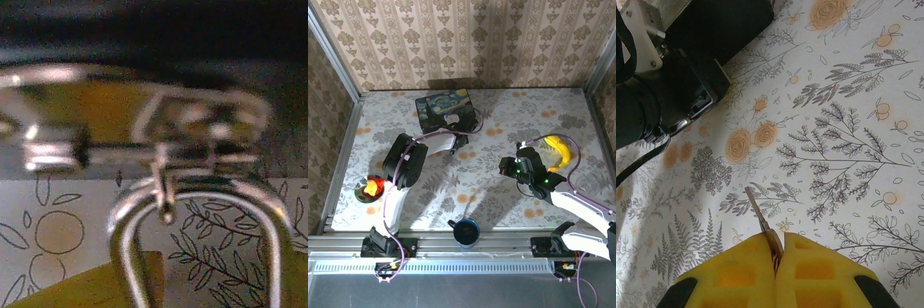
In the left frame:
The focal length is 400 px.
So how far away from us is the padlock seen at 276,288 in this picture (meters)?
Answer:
Approx. 0.070 metres.
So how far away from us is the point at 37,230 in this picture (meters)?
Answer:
Approx. 0.110 metres.
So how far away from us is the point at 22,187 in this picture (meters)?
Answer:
Approx. 0.112 metres.
